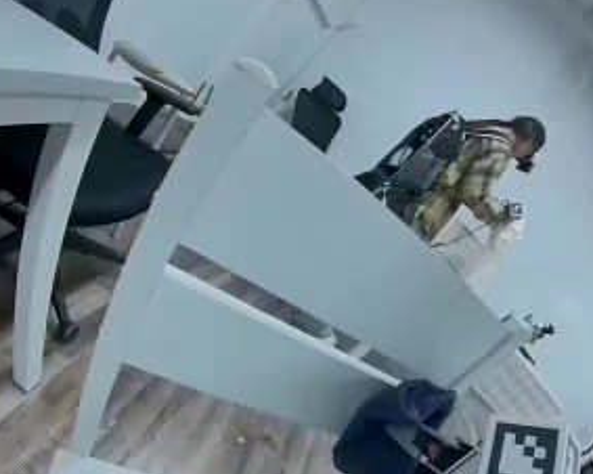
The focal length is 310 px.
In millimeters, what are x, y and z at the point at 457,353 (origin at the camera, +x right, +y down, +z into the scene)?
(166, 112, 283)

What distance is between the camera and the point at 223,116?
0.186m

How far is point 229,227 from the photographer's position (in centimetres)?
21.4

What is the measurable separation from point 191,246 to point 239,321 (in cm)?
7.1

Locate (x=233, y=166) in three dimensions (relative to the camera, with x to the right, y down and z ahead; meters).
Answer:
(-0.038, -0.043, 0.201)

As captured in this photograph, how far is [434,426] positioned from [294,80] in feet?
9.511

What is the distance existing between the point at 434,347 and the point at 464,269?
1.210 m

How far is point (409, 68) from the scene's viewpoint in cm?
248.4

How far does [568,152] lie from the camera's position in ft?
7.141

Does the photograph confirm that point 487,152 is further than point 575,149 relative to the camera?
No

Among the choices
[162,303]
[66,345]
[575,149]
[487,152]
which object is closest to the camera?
[162,303]

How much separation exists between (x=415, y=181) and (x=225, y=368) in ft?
4.388

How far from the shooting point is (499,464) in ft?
0.527

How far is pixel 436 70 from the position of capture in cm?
242.6

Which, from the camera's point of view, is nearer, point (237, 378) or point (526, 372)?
point (237, 378)

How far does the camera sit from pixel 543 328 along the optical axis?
1241 mm

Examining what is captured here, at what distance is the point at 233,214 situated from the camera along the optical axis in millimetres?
211

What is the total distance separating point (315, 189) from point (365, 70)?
108.91 inches

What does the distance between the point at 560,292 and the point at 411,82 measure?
2204mm

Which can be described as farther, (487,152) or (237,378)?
(487,152)

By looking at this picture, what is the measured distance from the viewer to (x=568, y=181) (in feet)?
7.209

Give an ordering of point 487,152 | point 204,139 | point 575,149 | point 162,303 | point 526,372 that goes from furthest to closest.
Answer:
point 575,149 → point 487,152 → point 526,372 → point 162,303 → point 204,139

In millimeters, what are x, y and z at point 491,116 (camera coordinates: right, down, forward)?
(1490, -1061, 2348)
